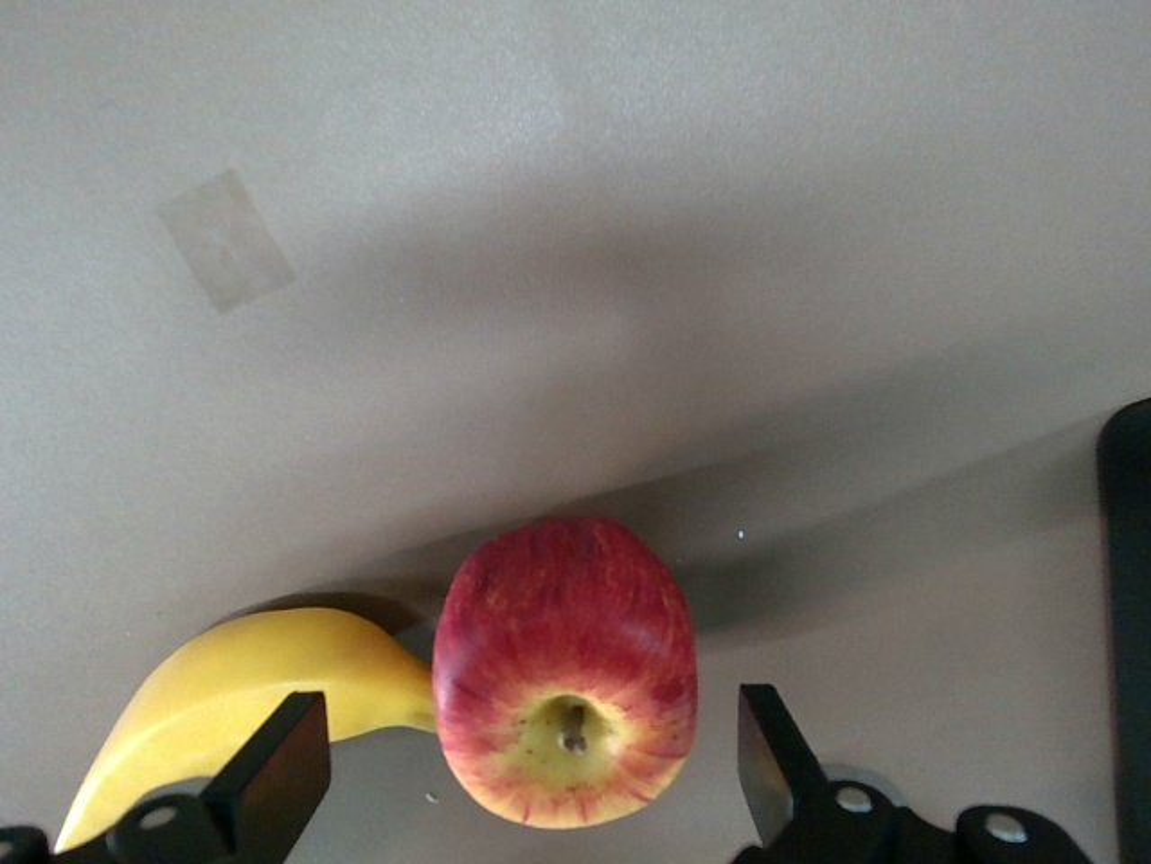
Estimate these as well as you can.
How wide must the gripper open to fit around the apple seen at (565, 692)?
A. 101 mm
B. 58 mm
B.

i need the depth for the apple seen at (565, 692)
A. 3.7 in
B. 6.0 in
B.

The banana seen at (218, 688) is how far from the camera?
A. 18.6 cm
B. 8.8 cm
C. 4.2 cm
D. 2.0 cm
A.

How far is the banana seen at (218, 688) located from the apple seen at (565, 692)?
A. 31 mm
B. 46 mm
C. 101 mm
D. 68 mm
C.

